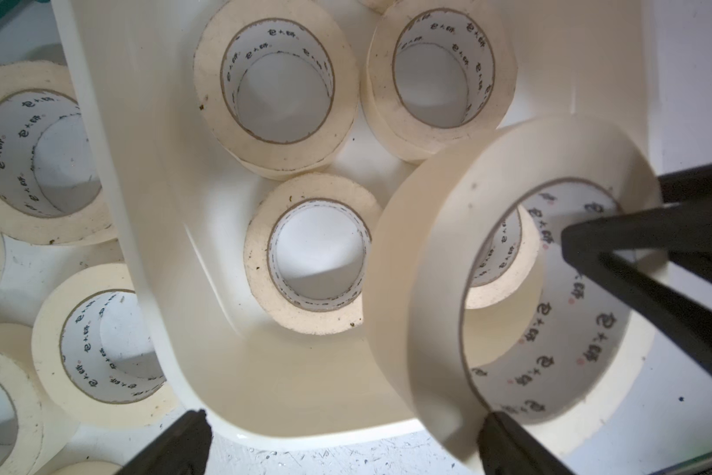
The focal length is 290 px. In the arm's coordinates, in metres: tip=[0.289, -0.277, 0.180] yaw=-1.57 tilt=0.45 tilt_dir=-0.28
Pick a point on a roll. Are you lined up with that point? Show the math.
Roll: at (0, 467)
Spot straight below the gripper: (323, 325)
Offset right in the image ≈ -0.232 m
Offset up in the image ≈ -0.092 m
Image right, in the arm's axes = (cos(yaw), sin(yaw)) = (cos(-1.57), sin(-1.57)) = (0.001, -1.000)
Image up, in the arm's axes = (-sin(yaw), cos(yaw)) = (1.000, 0.001)
Move = offset right · image right + offset up · image up = -0.232 · (0.001, -1.000) + (-0.092) · (1.000, 0.001) = (-0.092, 0.232) m
Target = tip + move = (0.289, -0.277) + (-0.092, 0.232) = (0.197, -0.045) m
Length of the move = √((-0.092)² + 0.232²) = 0.250 m
Lined up (within 0.02 m)? 0.250 ≥ 0.02, so no
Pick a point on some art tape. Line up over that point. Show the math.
Art tape: at (96, 364)
Spot straight below the gripper: (323, 325)
Offset right in the image ≈ -0.180 m
Offset up in the image ≈ -0.031 m
Image right, in the arm's axes = (cos(yaw), sin(yaw)) = (cos(-1.57), sin(-1.57)) = (0.001, -1.000)
Image up, in the arm's axes = (-sin(yaw), cos(yaw)) = (1.000, 0.001)
Move = offset right · image right + offset up · image up = -0.180 · (0.001, -1.000) + (-0.031) · (1.000, 0.001) = (-0.031, 0.180) m
Target = tip + move = (0.289, -0.277) + (-0.031, 0.180) = (0.258, -0.097) m
Length of the move = √((-0.031)² + 0.180²) = 0.183 m
Lined up before moving (within 0.02 m)? 0.183 ≥ 0.02, so no
